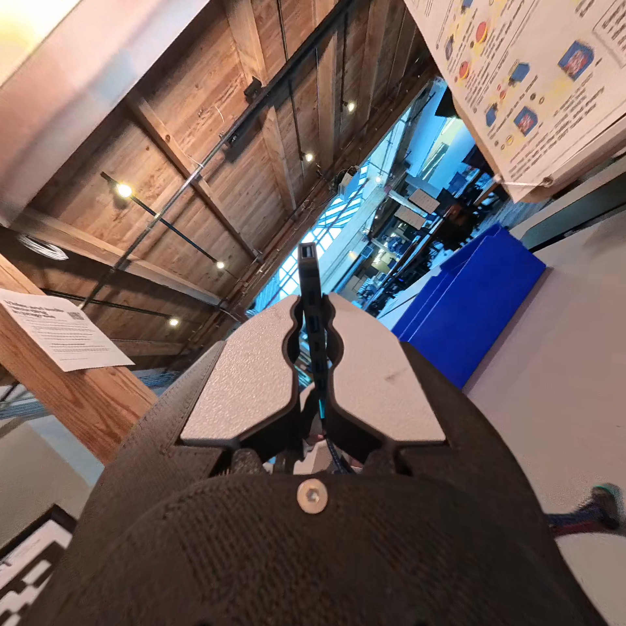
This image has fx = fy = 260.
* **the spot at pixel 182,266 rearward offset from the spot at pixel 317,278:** 3.98 m.
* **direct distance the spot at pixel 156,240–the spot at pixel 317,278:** 3.91 m.
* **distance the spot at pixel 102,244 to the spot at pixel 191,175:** 1.14 m.
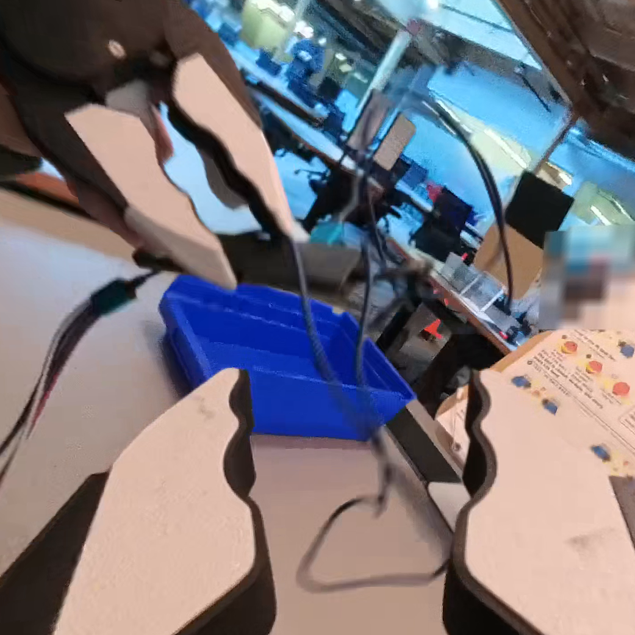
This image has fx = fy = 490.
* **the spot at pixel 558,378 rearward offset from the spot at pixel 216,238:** 0.37 m.
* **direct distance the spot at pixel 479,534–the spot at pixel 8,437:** 0.44 m.
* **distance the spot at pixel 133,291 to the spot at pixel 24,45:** 0.13 m.
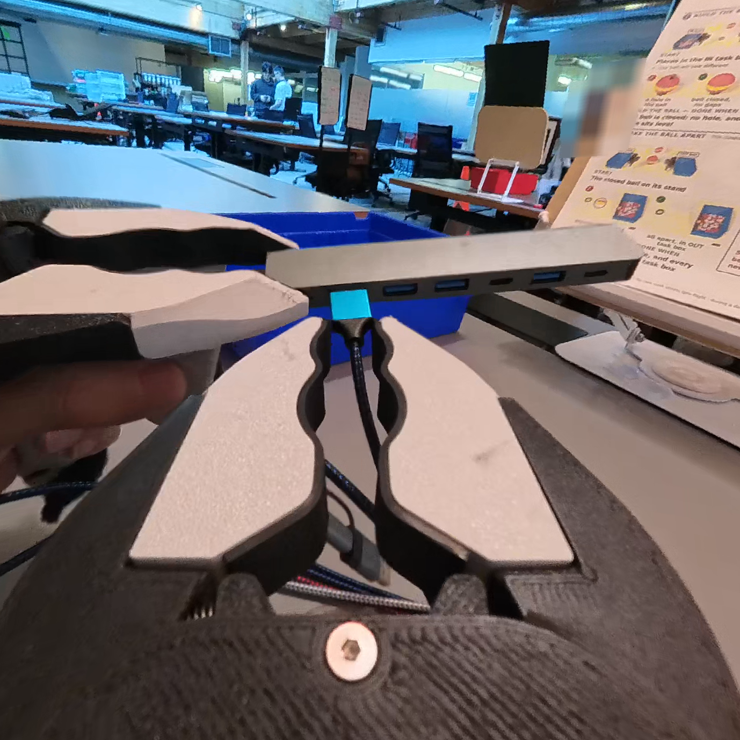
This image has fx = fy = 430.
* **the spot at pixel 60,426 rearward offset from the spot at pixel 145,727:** 0.09 m.
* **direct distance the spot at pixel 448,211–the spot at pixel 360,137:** 1.94 m.
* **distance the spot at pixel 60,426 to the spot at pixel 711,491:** 0.41 m.
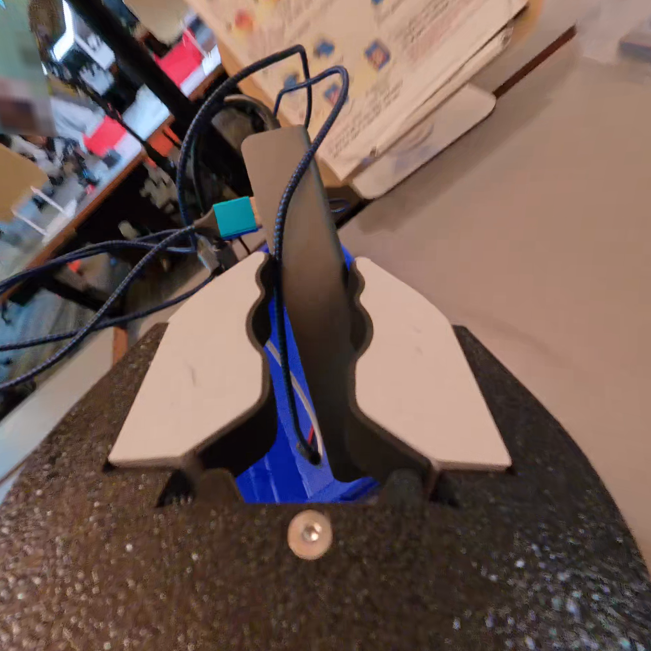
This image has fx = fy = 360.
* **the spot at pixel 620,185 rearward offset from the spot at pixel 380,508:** 0.31 m.
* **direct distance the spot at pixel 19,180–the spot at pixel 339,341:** 1.95 m.
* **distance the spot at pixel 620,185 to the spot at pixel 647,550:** 0.32 m.
